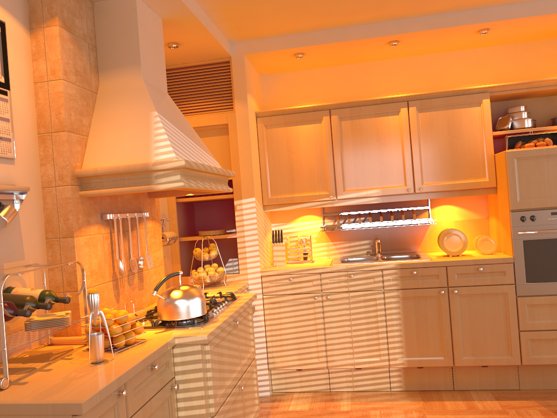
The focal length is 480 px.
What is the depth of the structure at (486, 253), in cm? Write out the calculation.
Edge pixels: (477, 252), (493, 253)
Physical size ~ 12.5 cm
Size in pixels = sqrt((493 - 477)**2 + (253 - 252)**2) = 16 px
Distance = focal length * physical size / size in pixels = 480 * 12.5 / 16 = 375.0 cm
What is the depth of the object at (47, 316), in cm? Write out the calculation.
Edge pixels: (30, 316), (70, 314)
Physical size ~ 16.8 cm
Size in pixels = sqrt((70 - 30)**2 + (316 - 314)**2) = 40 px
Distance = focal length * physical size / size in pixels = 480 * 16.8 / 40 = 201.6 cm
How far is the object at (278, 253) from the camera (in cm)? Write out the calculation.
Edge pixels: (278, 243), (279, 266)
Physical size ~ 18.2 cm
Size in pixels = sqrt((279 - 278)**2 + (266 - 243)**2) = 23 px
Distance = focal length * physical size / size in pixels = 480 * 18.2 / 23 = 379.8 cm
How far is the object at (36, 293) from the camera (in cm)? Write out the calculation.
Edge pixels: (2, 292), (70, 298)
Physical size ~ 27.5 cm
Size in pixels = sqrt((70 - 2)**2 + (298 - 292)**2) = 68 px
Distance = focal length * physical size / size in pixels = 480 * 27.5 / 68 = 194.1 cm
